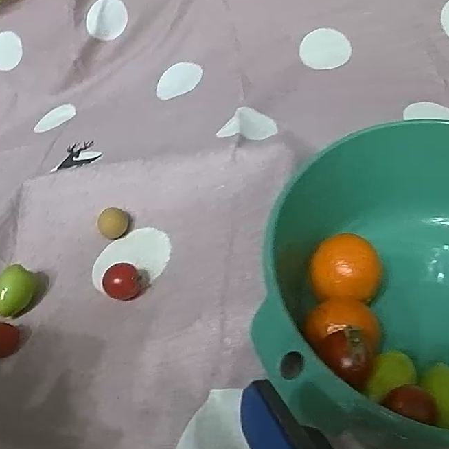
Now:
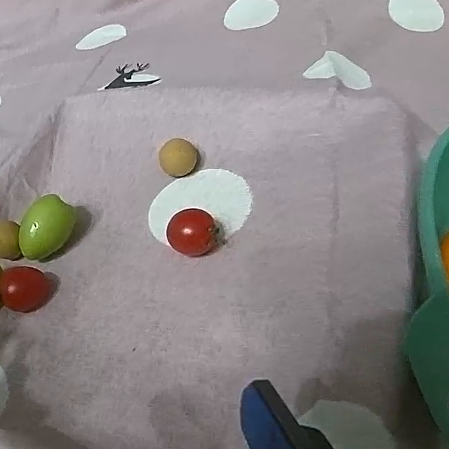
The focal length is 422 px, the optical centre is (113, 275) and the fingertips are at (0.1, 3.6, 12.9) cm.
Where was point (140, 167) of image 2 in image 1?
[84, 234]
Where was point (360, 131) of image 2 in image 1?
[257, 177]
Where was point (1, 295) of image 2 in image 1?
out of view
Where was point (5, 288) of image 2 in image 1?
out of view
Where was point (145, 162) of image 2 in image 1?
[88, 229]
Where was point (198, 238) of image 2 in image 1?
[126, 285]
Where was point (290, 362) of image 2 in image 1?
[195, 370]
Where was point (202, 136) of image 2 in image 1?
[132, 202]
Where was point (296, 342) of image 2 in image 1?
[200, 354]
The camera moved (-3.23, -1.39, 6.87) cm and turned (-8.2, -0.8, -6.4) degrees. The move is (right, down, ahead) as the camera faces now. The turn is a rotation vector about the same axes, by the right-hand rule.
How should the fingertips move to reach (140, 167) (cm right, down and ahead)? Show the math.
Match in image 1: (84, 234)
Lens distortion: small
Without the rotation = (84, 234) rotated by (8.2, 0.8, 6.4) degrees = (98, 169)
Shift in x = 98 - 140 = -42 px
Pixels from centre = 98 - 113 = -15 px
Depth = (focal length * move right - pixels from centre * move ahead) / shift = (422 * (-3.23) - (-15) * 6.87) / (-42) = (-1363.06 - (-103.05)) / (-42) = -1260.01 / (-42) = 30.0 cm
Right of the camera = (x - centre x) * depth / focal length = (140 - 113) * 30.0 / 422 = 1.9 cm
Down from the camera = (y - centre y) * depth / focal length = (167 - 275) * 30.0 / 422 = -7.7 cm
Offset = (right, down, depth) - fingertips = (1.9, -7.7, 30.0) - (0.1, 3.6, 12.9) = (1.8, -11.3, 17.1) cm
Between the fingers? no
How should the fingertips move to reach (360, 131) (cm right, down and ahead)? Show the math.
Match in image 1: (257, 177)
Lens distortion: too large to triangulate
Estimated depth: about 22.9 cm
Right of the camera: about 16.0 cm
Down from the camera: about -9.4 cm
Offset = (right, down, depth) - fingertips = (16.0, -9.4, 22.9) - (0.1, 3.6, 12.9) = (15.9, -13.0, 10.0) cm
Between the fingers? no
